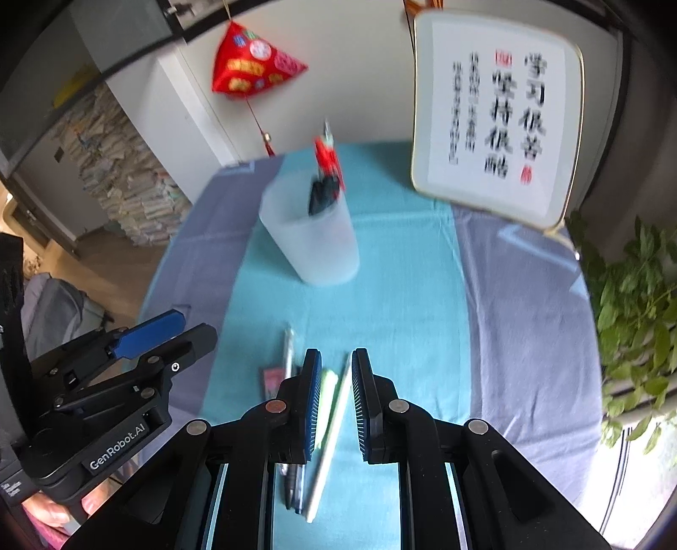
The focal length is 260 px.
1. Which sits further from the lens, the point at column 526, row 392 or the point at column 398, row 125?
point at column 398, row 125
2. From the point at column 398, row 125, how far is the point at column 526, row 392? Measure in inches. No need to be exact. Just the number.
23
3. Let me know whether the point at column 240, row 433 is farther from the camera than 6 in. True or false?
false
